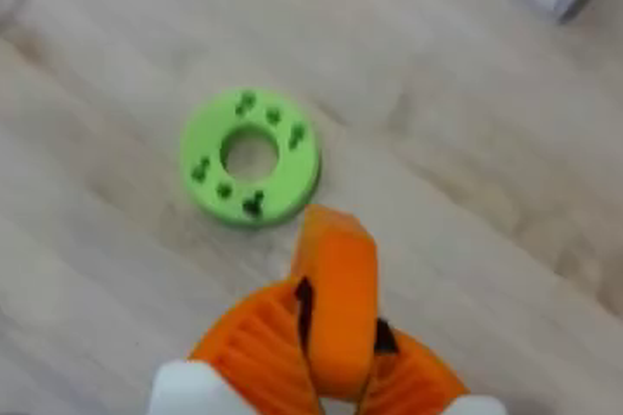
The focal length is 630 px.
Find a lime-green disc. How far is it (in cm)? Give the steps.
Position in the image: (262, 201)
Opposite edges: (182, 157), (319, 157)
Size in the image = 319 - 182 = 137 px
Actual size ≈ 8.6 cm
Depth = focal length * actual size / size in the image = 630 * 8.6 / 137 = 39.5 cm
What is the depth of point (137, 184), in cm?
41.3
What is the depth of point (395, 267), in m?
0.414
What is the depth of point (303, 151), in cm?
40.1
